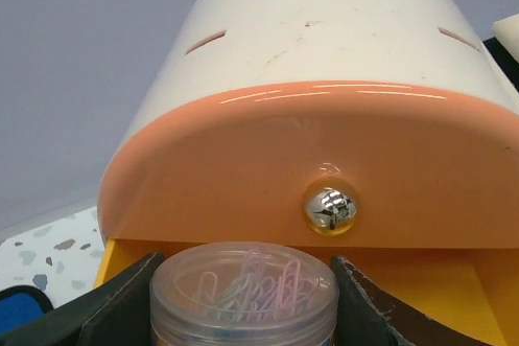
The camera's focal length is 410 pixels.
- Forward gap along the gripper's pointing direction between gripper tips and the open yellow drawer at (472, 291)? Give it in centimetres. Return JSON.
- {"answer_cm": 4.3}
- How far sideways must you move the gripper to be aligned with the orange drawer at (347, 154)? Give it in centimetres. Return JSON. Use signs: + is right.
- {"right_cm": 3.7}
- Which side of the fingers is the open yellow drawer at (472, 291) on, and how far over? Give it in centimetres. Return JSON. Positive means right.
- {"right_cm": 13.4}
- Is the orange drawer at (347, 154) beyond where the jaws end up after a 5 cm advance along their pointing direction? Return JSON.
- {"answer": false}
